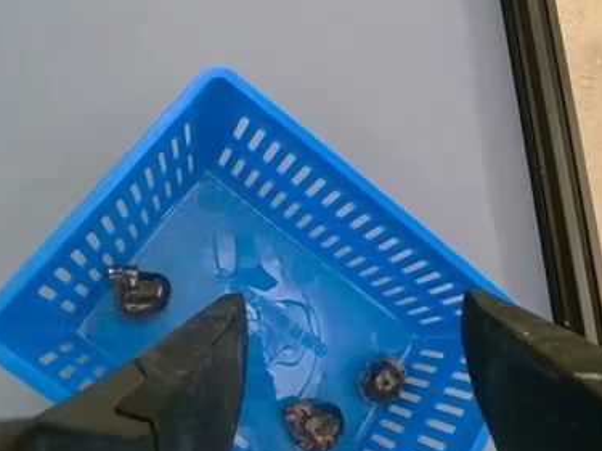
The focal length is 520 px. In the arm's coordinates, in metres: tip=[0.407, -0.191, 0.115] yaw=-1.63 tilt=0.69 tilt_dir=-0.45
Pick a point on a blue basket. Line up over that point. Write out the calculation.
Blue basket: pixel (77, 292)
Spot straight below the gripper: (242, 353)
Error right in the image ≈ -0.063 m
Error up in the image ≈ 0.018 m
Image right, in the arm's axes = (cos(yaw), sin(yaw)) = (cos(-1.63), sin(-1.63)) = (-0.059, -0.998)
Image up, in the arm's axes = (-sin(yaw), cos(yaw)) = (0.998, -0.059)
Move = error right * image right + error up * image up = -0.063 * (-0.059, -0.998) + 0.018 * (0.998, -0.059) = (0.022, 0.062) m
New position = tip + move = (0.407, -0.191) + (0.022, 0.062) = (0.429, -0.129) m
Length of the move = sqrt(0.022^2 + 0.062^2) = 0.066 m
Lined up before moving (within 0.02 m)? 0.066 >= 0.02, so no
